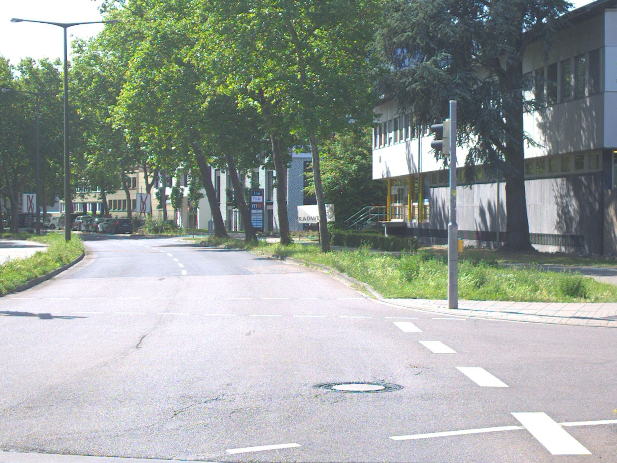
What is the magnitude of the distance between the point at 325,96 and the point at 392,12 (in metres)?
3.37

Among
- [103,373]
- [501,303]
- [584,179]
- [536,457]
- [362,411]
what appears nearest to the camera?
[536,457]

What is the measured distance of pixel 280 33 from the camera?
132ft

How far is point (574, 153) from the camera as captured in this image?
50748 millimetres

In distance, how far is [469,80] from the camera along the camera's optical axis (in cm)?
4378

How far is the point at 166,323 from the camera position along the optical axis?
18068mm

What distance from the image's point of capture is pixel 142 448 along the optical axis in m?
8.69

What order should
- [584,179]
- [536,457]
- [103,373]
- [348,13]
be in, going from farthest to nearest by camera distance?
[584,179] → [348,13] → [103,373] → [536,457]

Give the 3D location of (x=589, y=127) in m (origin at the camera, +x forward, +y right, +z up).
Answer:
(47.29, 10.07, 3.70)

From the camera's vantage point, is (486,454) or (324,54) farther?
(324,54)

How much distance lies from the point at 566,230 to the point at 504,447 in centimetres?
4368

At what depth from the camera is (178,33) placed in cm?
5126

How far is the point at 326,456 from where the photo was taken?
8398 millimetres

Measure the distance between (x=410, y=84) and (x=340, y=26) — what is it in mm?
4036

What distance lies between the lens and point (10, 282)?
85.5 feet

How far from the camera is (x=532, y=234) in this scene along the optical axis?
4726 centimetres

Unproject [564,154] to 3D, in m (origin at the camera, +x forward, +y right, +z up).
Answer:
(51.91, 10.09, 3.03)

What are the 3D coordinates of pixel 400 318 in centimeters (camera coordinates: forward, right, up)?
(1939, 136, -126)

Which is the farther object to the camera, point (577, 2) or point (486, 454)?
point (577, 2)

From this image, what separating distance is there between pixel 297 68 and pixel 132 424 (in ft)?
106

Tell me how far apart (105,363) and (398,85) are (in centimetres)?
3309

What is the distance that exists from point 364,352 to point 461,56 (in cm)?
3823
